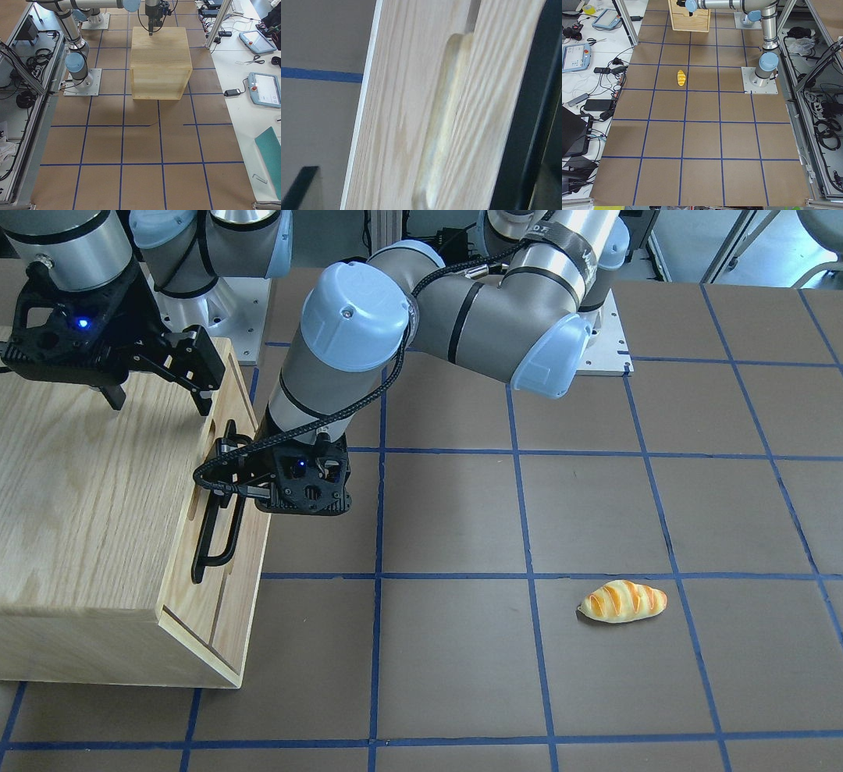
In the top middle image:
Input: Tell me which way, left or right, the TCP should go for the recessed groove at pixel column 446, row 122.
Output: right
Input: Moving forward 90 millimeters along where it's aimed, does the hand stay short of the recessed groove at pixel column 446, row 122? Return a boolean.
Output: false
